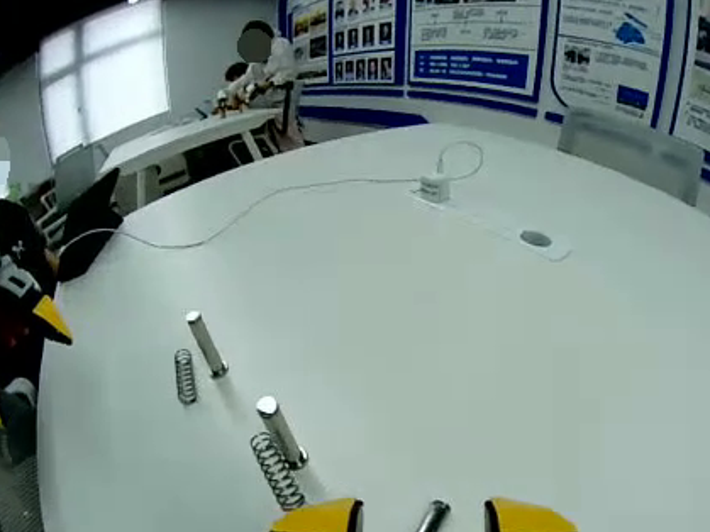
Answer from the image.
<question>Between the spot at pixel (614, 410) and the spot at pixel (419, 88), how far is it in metres?</question>
<answer>The real-world distance between the spot at pixel (419, 88) and the spot at pixel (614, 410) is approximately 2.91 m.</answer>
<question>From the spot at pixel (509, 41), how far is the spot at pixel (578, 526) in metres?</question>
<answer>The actual distance between the spot at pixel (509, 41) and the spot at pixel (578, 526) is close to 2.47 m.</answer>
<question>How far is the spot at pixel (287, 80) from the spot at pixel (390, 105) in metres?</question>
<answer>A straight line from the spot at pixel (287, 80) to the spot at pixel (390, 105) would be 1.00 m long.</answer>
<question>Now determine: the spot at pixel (419, 88) or the spot at pixel (329, 43), which is farther from the camera?</question>
<answer>Of the spot at pixel (419, 88) and the spot at pixel (329, 43), the one with the larger depth is the spot at pixel (329, 43).</answer>
